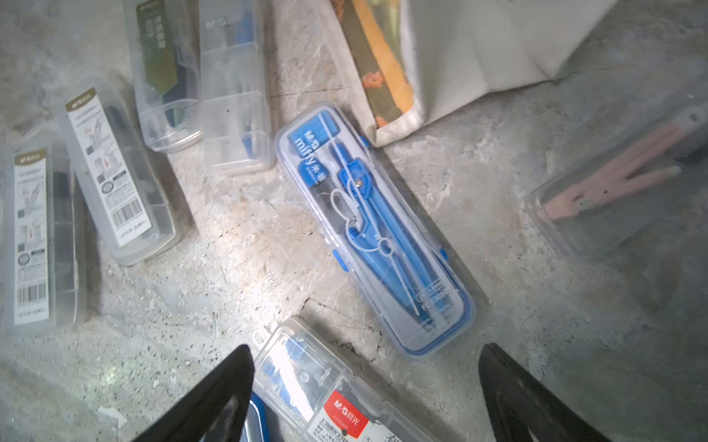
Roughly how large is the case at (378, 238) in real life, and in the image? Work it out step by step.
Actual span ≈ 16.5 cm
Opposite edges: (296, 119), (449, 340)
Span in pixels = √((449 − 296)² + (340 − 119)²) = 269 px
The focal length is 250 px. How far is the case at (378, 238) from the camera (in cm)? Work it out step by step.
Depth = focal length × actual span / span in pixels = 250 × 16.5 / 269 = 15.3 cm
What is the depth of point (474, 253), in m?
0.163
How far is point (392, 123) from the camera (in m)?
0.176
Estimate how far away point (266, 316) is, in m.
0.168
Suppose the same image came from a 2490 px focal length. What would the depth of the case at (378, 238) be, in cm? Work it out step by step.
Depth = focal length × actual span / span in pixels = 2490 × 16.5 / 269 = 152.7 cm
